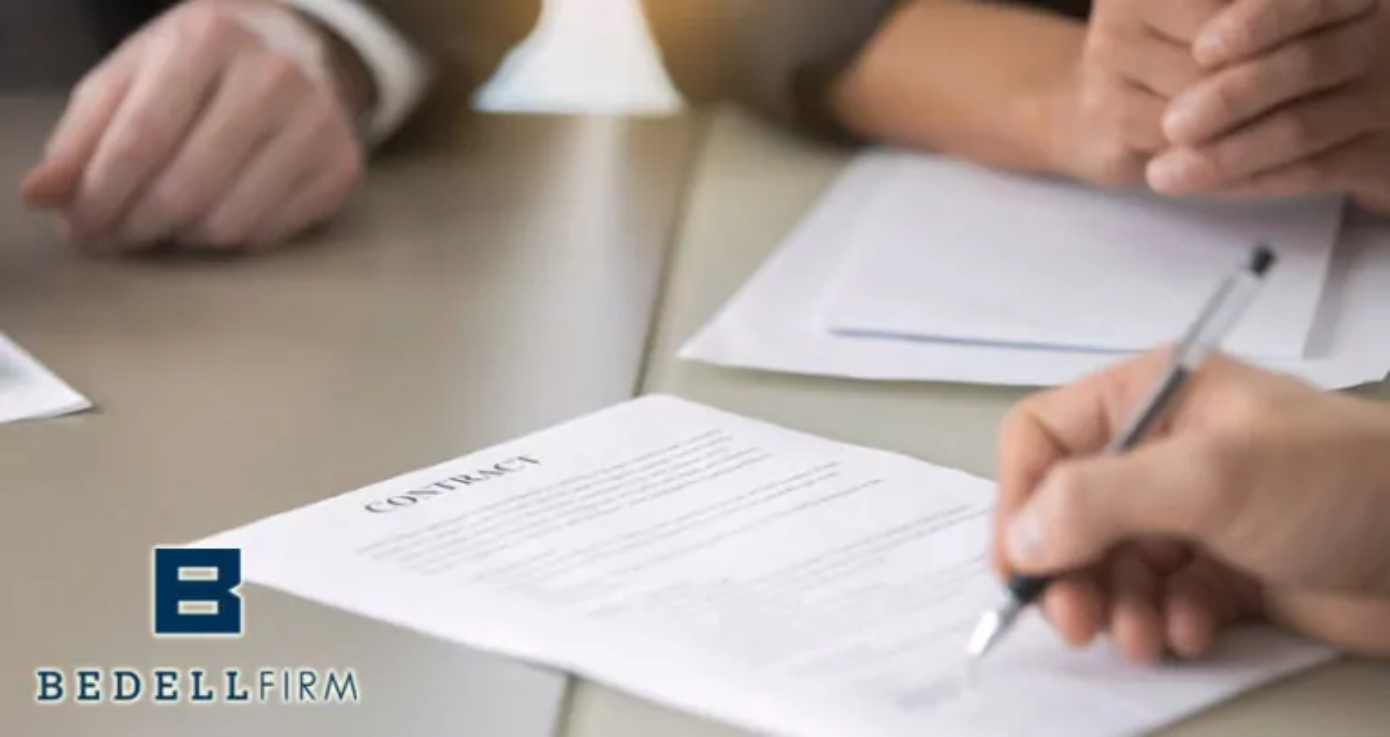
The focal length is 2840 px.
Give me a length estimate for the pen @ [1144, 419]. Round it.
Roughly 14 cm
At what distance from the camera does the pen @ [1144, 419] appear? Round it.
Roughly 76 cm
